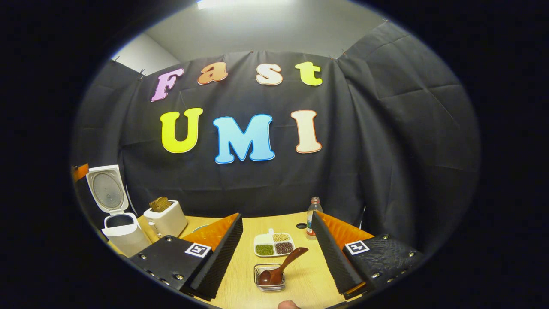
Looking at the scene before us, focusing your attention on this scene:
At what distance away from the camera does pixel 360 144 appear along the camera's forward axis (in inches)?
29.73

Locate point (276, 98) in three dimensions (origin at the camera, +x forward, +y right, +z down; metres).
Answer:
(0.859, 0.006, -0.446)

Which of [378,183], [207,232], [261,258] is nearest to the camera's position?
[207,232]

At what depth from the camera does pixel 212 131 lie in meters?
0.79

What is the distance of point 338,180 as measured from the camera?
2.713ft

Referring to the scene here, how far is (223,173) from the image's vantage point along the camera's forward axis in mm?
805

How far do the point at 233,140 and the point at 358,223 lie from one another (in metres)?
1.04

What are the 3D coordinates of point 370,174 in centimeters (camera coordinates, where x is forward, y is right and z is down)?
(65.1, 54.4, 11.5)

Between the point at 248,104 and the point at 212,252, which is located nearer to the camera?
the point at 212,252

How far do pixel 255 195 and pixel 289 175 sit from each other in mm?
259

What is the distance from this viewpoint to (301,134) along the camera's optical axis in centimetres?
86.5

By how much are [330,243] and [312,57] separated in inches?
55.08

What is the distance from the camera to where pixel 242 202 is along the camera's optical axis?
0.82 metres

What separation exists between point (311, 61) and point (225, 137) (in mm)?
1024

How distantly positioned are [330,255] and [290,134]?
2.727 feet

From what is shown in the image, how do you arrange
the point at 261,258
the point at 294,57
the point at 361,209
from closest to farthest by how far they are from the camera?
the point at 261,258, the point at 361,209, the point at 294,57

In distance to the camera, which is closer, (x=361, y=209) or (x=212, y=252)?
(x=212, y=252)

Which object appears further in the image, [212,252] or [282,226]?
[282,226]

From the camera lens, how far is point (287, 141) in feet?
2.83

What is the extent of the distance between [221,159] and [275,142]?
35.3cm

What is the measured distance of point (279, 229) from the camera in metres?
0.58

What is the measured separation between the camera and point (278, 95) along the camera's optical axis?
86.1cm

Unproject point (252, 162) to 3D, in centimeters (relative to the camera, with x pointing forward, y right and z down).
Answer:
(83.2, -13.8, 4.6)
